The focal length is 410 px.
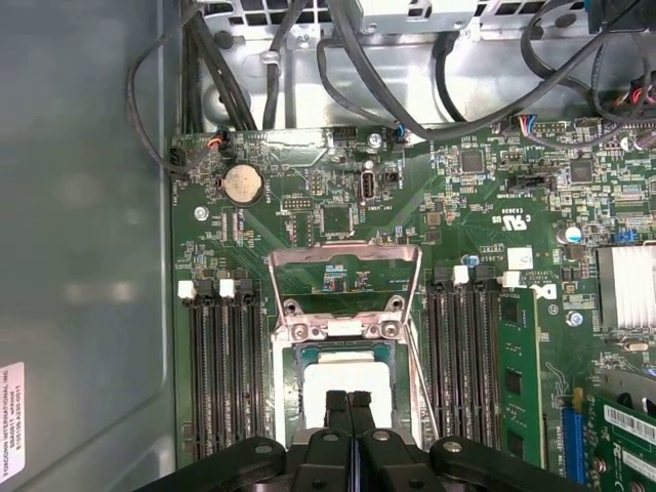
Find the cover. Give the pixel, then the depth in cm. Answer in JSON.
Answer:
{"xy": [342, 250], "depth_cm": 21.2}

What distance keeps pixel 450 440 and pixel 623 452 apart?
4.69 inches

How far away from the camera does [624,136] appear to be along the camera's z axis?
217mm

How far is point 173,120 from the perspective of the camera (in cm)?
22.6

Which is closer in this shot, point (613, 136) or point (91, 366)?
point (91, 366)

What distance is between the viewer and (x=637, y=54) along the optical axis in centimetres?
22.6

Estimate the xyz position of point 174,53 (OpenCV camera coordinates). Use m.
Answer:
(-0.085, -0.111, 0.228)

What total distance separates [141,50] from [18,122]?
10.2cm

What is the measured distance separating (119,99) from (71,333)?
0.327 ft

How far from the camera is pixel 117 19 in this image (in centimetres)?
17.3

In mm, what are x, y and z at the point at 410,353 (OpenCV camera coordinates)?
(44, 53, 211)

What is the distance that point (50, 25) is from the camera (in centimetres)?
12.9

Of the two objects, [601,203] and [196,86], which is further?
[196,86]

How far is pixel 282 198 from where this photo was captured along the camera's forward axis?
21.8 cm

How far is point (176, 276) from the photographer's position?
0.216 meters

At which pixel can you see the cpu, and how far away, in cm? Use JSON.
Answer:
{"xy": [344, 376], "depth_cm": 20.2}

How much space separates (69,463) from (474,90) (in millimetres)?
256

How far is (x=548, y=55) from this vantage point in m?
0.234

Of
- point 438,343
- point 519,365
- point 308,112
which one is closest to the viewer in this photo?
point 519,365
